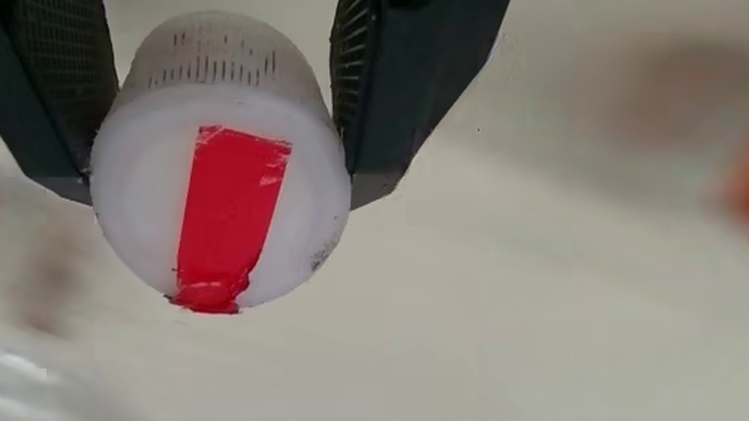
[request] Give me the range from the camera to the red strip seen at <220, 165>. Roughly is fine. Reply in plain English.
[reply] About 7 cm from the camera.
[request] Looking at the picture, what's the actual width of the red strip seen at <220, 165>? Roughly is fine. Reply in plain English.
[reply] It's about 1 cm across.
